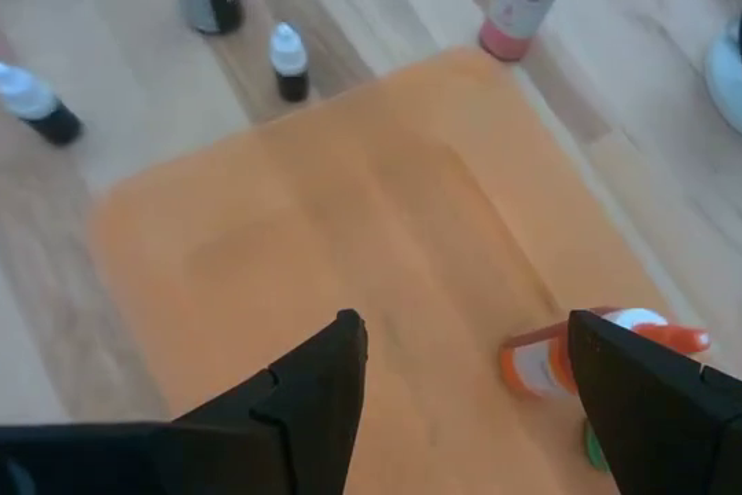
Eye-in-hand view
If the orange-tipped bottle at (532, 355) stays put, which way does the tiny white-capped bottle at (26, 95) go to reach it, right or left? right
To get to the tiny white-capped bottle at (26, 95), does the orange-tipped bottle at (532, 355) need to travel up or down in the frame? up
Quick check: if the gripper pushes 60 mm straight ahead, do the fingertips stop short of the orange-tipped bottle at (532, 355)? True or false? true
